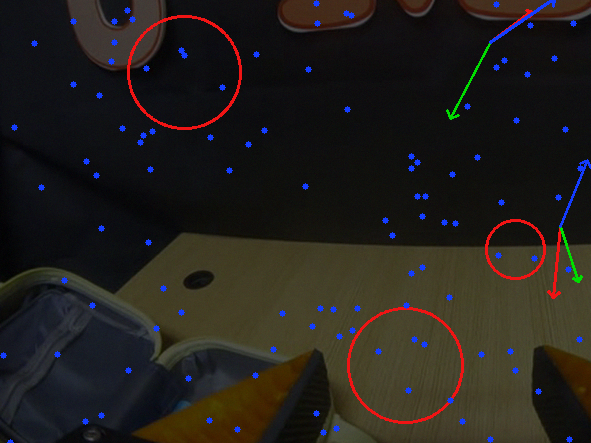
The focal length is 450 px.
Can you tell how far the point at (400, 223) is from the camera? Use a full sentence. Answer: The point at (400, 223) is at a depth of 0.623 metres.
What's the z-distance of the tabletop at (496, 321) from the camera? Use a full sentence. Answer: In this image, the depth of the tabletop at (496, 321) is roughly 0.486 metres.
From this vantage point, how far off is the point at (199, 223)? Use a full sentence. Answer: The point at (199, 223) has a depth from the camera of 0.755 metres.
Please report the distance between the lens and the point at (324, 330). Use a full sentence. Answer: Relative to the camera, the point at (324, 330) sits at a depth of 0.545 metres.
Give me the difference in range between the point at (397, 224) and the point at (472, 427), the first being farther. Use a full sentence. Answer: The front-to-back separation from the point at (472, 427) back to the point at (397, 224) is 0.256 metres.
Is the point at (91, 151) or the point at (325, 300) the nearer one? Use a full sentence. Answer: Comparing how far the point at (91, 151) and the point at (325, 300) are from the camera, the nearer is the point at (325, 300).
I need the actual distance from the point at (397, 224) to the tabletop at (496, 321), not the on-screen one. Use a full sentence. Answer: The distance separating the point at (397, 224) and the tabletop at (496, 321) is roughly 0.213 metres.
